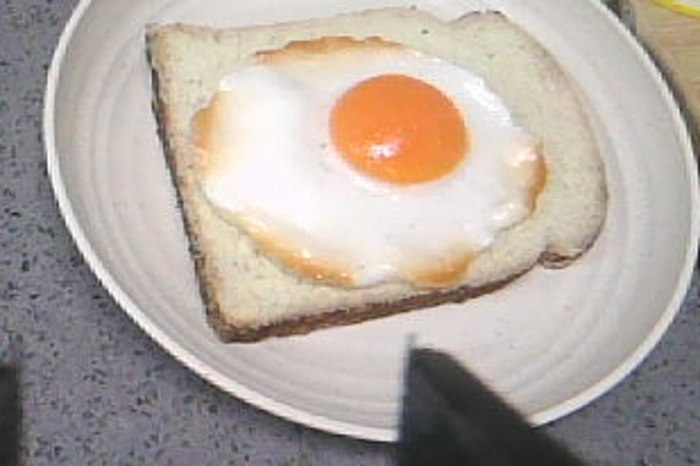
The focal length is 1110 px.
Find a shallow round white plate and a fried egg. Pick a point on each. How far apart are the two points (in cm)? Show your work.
Shallow round white plate: pixel (556, 335), depth: about 32.6 cm
Fried egg: pixel (370, 161), depth: about 32.6 cm
Difference across the image: about 7.4 cm
Depth difference = 32.6 - 32.6 = 0.0 cm
Distance = sqrt(difference across the image^2 + depth difference^2) = sqrt(7.4^2 + 0.0^2) = 7.4 cm
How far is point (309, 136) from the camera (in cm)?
32.8
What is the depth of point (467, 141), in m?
0.334
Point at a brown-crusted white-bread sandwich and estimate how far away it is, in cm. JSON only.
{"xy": [259, 297], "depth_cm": 30.7}
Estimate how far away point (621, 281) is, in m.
0.333
